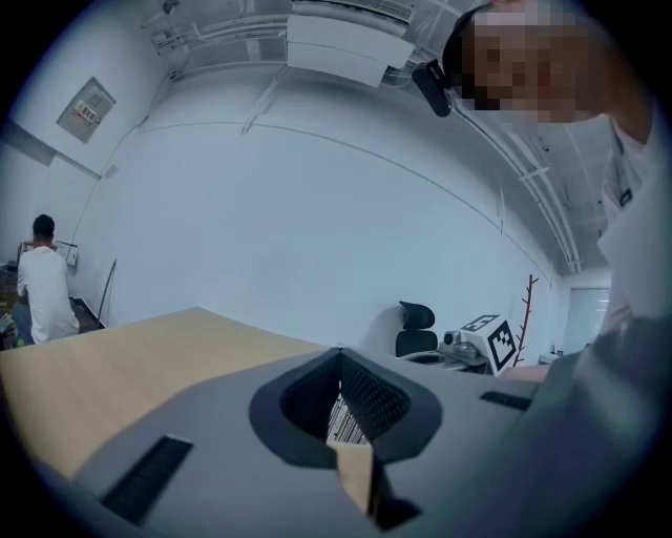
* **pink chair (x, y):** not in this picture
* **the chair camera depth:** 858 mm
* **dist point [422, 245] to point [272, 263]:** 978 mm
